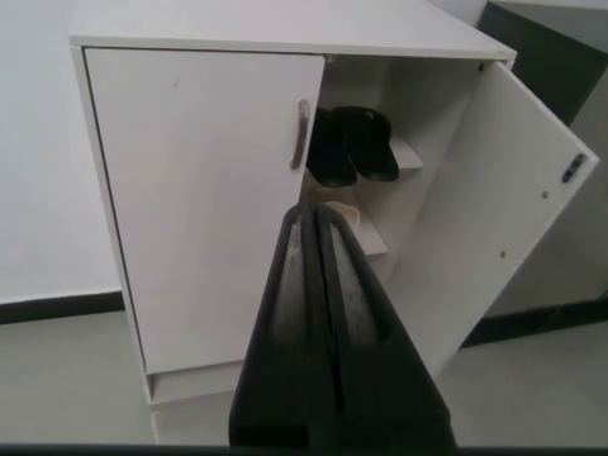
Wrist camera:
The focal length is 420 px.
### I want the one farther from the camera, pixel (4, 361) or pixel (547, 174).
Of the pair pixel (4, 361) and pixel (547, 174), the one farther out is pixel (4, 361).

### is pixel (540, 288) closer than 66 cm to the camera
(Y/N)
N

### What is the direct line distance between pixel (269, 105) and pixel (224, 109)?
Going straight from pixel (269, 105) to pixel (224, 109) covers 4.8 cm.

